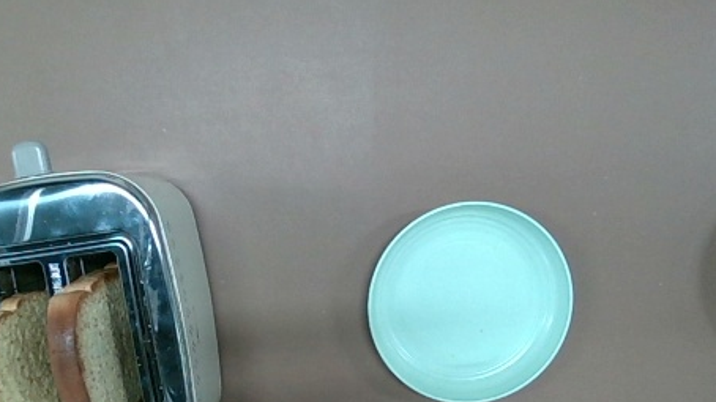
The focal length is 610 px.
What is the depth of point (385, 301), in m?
0.599
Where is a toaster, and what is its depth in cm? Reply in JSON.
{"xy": [48, 227], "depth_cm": 41.3}
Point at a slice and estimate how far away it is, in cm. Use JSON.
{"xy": [93, 358], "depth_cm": 40.5}
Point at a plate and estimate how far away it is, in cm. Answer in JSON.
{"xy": [472, 286], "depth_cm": 60.2}
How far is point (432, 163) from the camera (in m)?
0.589
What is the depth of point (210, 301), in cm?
58.5
